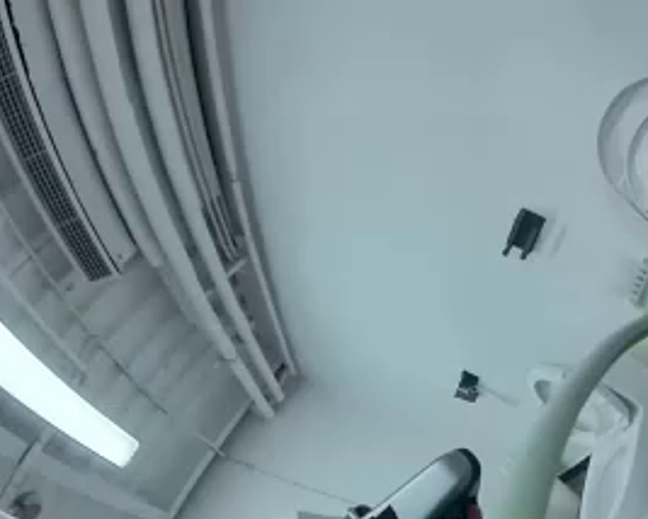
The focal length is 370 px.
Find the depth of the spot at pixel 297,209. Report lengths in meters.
2.058 meters

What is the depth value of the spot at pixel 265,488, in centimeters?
277.9 centimeters

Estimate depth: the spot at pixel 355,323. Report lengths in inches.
93.2 inches

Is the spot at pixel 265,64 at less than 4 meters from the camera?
yes

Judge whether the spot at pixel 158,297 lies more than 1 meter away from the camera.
yes

